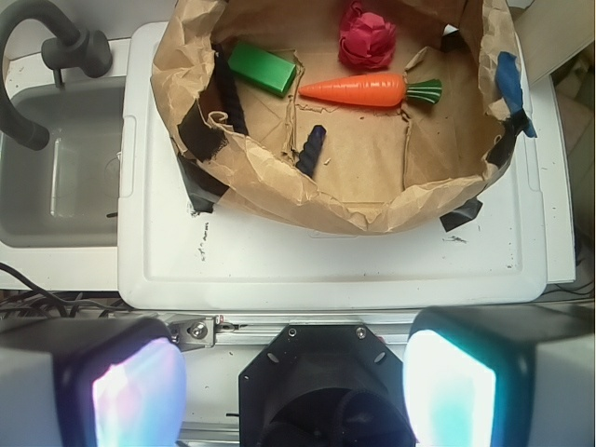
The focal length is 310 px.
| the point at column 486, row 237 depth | 11 in |
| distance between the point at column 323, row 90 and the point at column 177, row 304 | 9 in |
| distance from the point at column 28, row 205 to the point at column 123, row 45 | 8 in |
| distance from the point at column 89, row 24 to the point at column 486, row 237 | 18 in |
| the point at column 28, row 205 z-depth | 13 in |
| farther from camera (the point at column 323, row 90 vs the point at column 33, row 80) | the point at column 33, row 80 |
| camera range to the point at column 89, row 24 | 12 in |
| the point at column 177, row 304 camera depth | 11 in |
